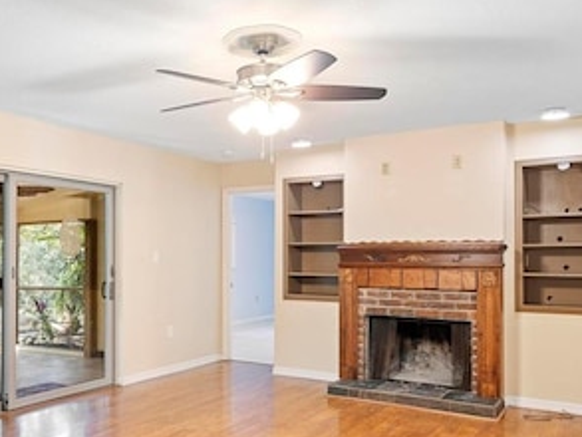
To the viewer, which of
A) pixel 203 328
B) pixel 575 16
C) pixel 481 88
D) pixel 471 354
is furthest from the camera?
pixel 203 328

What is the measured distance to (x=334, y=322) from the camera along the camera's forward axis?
6.37m

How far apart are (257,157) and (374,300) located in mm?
2402

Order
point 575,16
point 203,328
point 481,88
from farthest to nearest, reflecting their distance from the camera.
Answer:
point 203,328 → point 481,88 → point 575,16

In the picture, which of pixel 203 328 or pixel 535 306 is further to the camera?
pixel 203 328

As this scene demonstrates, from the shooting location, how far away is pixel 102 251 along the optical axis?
18.9 feet

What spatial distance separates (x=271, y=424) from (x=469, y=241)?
7.78 feet

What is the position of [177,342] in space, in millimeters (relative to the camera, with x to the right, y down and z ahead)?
(-1297, 1418, 6597)

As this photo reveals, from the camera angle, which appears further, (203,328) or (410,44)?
(203,328)

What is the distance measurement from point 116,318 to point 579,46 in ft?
14.3

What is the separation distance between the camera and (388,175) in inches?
235

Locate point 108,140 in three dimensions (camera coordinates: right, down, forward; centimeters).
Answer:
(-179, -76, 573)

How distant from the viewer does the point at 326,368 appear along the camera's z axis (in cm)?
634

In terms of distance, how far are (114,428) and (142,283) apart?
6.72 feet

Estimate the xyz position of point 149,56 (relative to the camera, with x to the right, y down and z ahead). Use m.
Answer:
(-0.83, -0.93, 3.50)

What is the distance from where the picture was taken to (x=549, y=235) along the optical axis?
5.68m

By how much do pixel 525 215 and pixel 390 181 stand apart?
1196mm

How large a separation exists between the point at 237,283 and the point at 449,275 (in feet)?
19.9

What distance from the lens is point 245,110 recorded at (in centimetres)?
328

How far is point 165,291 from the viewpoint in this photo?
21.1ft

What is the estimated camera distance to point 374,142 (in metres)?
6.04

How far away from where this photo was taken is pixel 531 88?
4.53m
